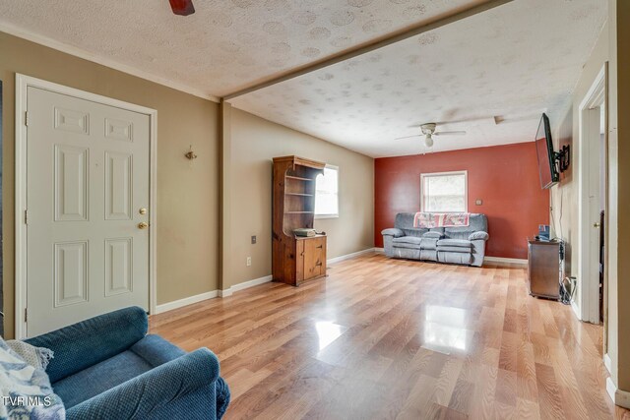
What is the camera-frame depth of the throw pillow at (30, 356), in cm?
111.4
